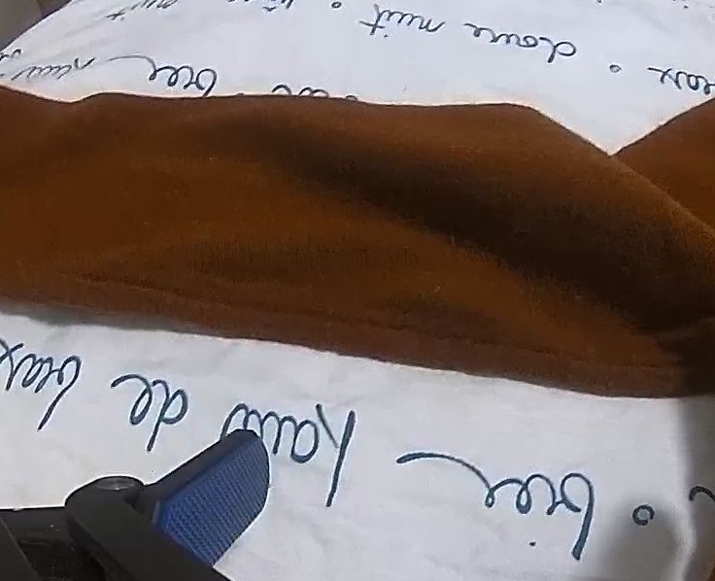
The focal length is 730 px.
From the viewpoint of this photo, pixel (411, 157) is 22 cm away.
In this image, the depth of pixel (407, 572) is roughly 16 cm.
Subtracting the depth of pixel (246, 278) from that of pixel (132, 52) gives 8 cm.
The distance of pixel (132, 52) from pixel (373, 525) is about 22 cm.
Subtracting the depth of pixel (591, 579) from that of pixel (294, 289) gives 6 cm.
